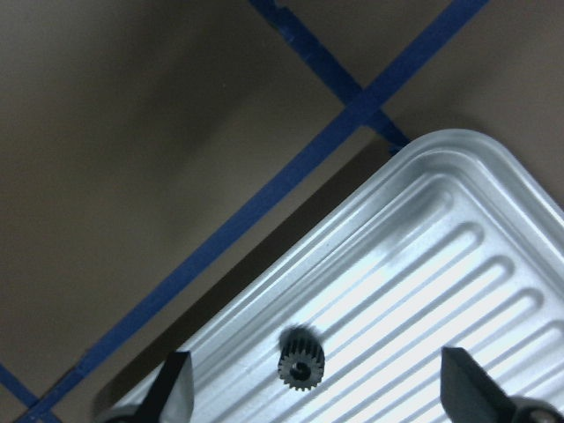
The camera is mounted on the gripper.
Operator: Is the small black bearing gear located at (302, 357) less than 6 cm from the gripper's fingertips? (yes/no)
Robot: Yes
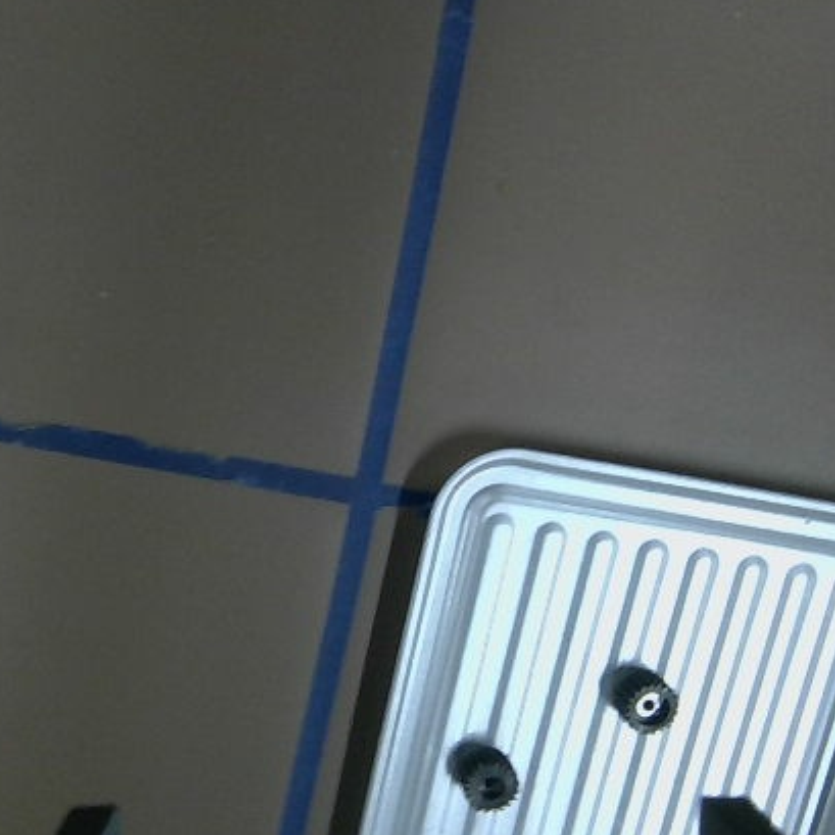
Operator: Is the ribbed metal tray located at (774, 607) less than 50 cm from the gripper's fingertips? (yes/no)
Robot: Yes
